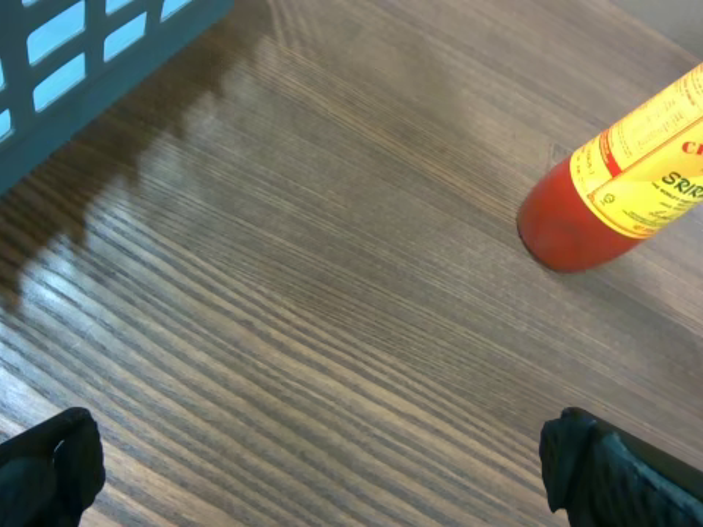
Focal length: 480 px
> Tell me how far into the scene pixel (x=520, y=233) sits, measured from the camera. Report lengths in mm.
291 millimetres
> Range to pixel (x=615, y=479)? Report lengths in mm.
78 millimetres
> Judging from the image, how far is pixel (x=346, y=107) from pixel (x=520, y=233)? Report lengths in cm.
13.1 centimetres
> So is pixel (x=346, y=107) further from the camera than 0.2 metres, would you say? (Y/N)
Y
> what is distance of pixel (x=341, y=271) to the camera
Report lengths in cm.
23.5 centimetres
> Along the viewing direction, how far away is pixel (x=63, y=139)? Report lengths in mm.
207 millimetres
